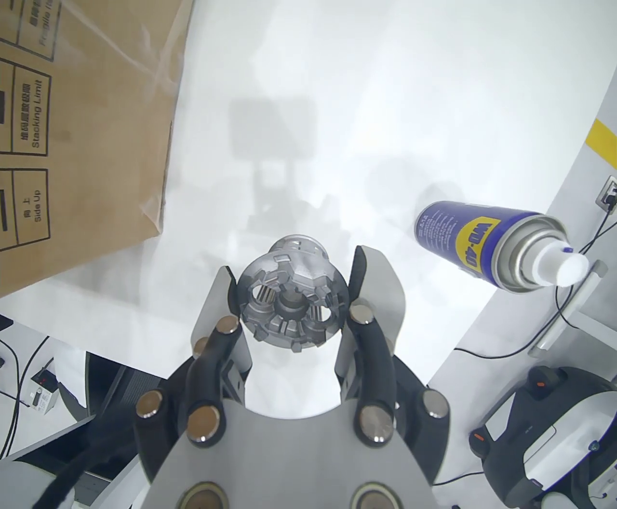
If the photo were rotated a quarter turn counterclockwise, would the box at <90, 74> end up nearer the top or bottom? Bottom
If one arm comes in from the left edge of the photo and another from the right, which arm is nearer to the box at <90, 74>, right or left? Left
